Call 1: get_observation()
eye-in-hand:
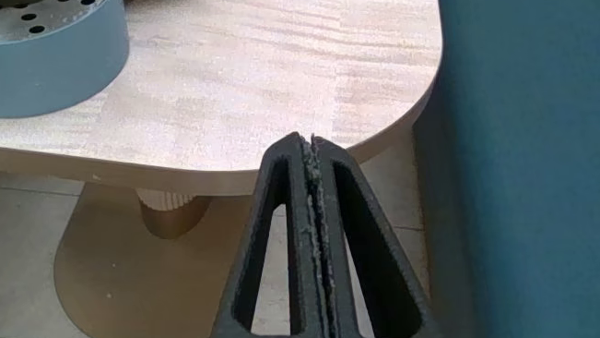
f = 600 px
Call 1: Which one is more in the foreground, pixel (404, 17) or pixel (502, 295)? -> pixel (404, 17)
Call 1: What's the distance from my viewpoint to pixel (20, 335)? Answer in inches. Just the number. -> 38.5
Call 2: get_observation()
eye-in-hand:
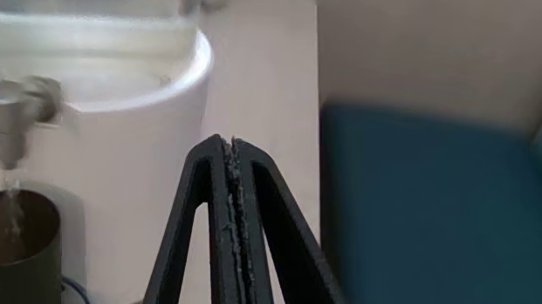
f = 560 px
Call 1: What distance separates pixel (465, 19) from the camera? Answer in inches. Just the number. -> 38.1
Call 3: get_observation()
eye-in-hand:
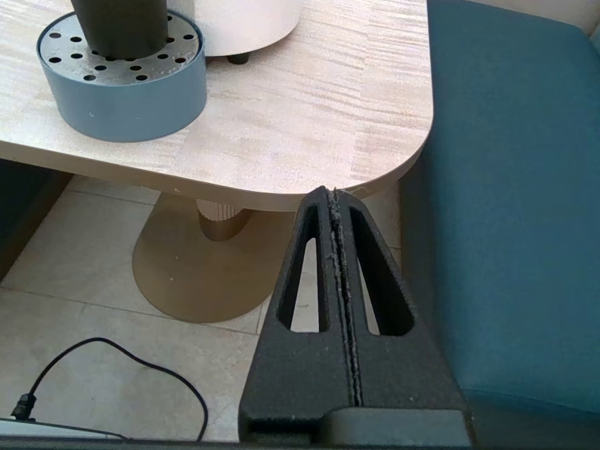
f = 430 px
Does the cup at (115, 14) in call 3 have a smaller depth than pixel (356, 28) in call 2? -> yes
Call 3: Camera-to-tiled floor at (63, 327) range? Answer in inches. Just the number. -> 37.8
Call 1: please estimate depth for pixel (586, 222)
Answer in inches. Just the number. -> 27.7
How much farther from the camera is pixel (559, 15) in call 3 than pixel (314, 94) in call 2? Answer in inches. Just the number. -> 13.2
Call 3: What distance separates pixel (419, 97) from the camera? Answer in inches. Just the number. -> 15.9
